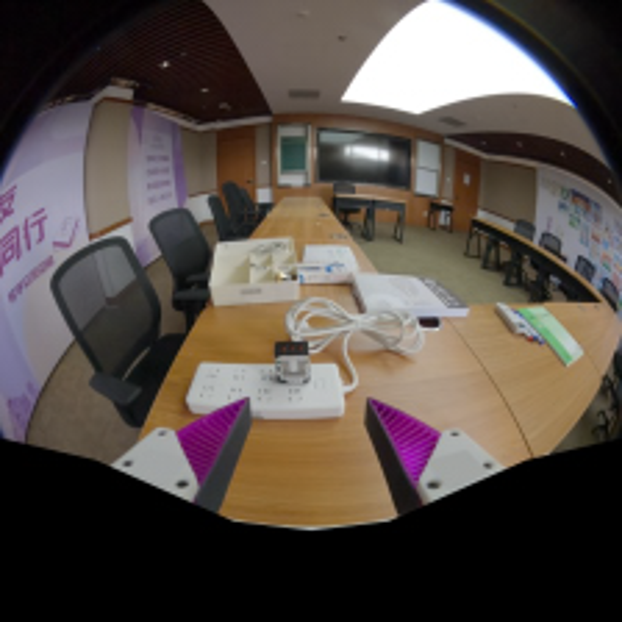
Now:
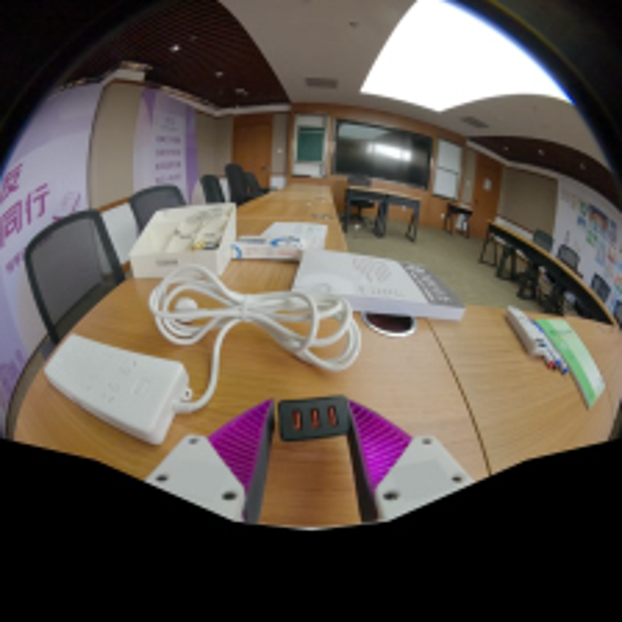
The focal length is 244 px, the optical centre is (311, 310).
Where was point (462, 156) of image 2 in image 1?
[441, 154]
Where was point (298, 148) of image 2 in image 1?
[282, 159]
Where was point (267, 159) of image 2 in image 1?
[252, 172]
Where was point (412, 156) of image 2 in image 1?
[390, 157]
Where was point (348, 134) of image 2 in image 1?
[328, 141]
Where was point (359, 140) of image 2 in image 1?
[338, 145]
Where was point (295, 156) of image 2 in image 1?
[279, 167]
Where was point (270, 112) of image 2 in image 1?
[252, 124]
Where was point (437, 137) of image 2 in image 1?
[415, 137]
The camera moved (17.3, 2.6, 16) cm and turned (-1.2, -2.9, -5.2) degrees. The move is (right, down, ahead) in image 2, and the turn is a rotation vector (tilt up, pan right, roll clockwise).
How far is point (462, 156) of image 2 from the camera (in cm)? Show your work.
Same point in image 1: (441, 154)
Lens distortion: too large to triangulate
Estimated depth ~ 421.2 cm
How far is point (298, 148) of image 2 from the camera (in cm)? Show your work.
Same point in image 1: (282, 159)
Lens distortion: too large to triangulate
Estimated depth ~ 448.5 cm
